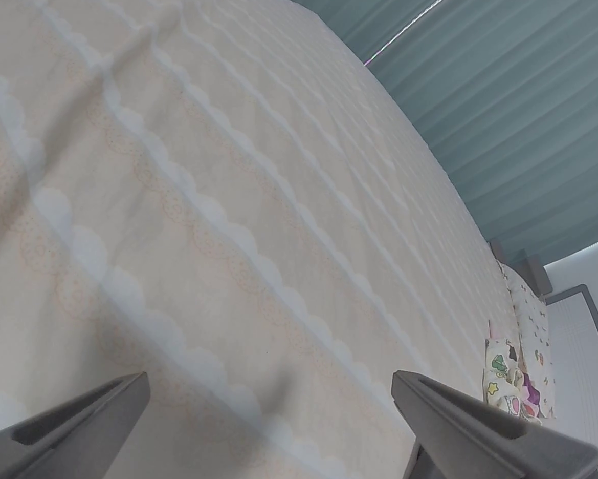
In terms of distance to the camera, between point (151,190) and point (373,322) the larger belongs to point (373,322).
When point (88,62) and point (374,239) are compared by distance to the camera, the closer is point (88,62).
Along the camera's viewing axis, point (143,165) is 14cm out.
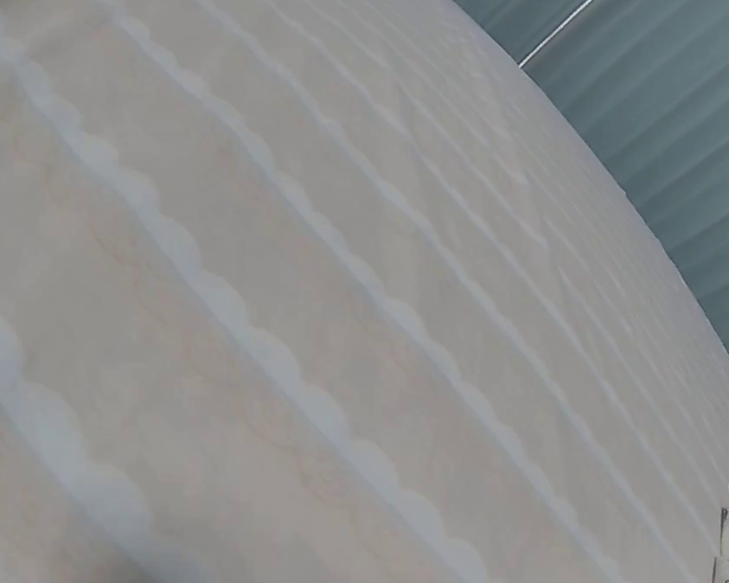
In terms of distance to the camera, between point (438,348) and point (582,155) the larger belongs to point (582,155).
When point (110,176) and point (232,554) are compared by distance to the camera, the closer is point (232,554).
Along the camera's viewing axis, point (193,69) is 24cm out.
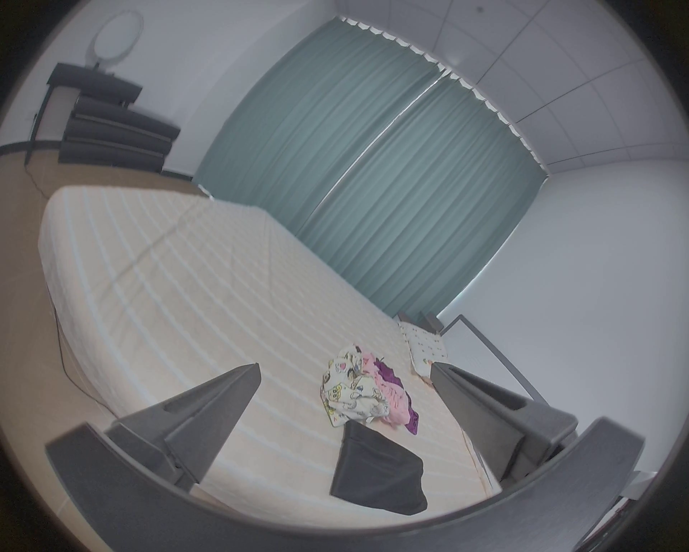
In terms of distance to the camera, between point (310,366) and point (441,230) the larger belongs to point (441,230).
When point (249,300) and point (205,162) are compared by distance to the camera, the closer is point (249,300).
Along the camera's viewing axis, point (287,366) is 48cm out.
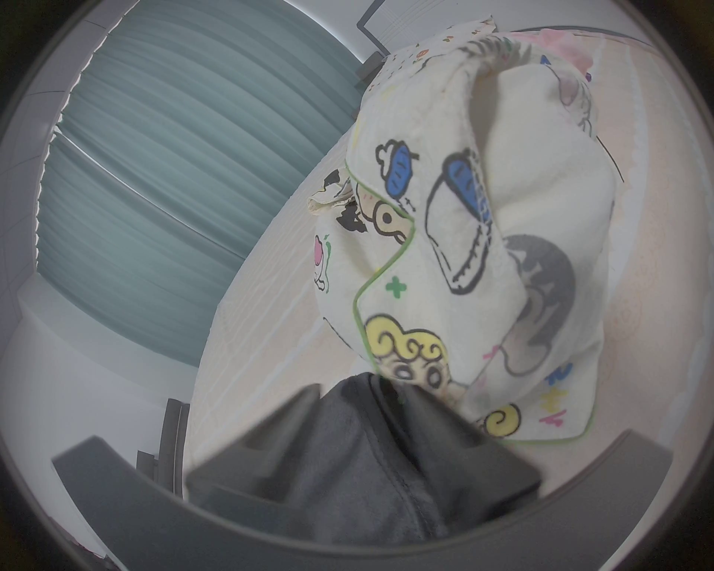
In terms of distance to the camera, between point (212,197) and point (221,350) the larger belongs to point (212,197).
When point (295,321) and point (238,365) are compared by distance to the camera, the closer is point (295,321).
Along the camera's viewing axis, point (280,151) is 108cm out.
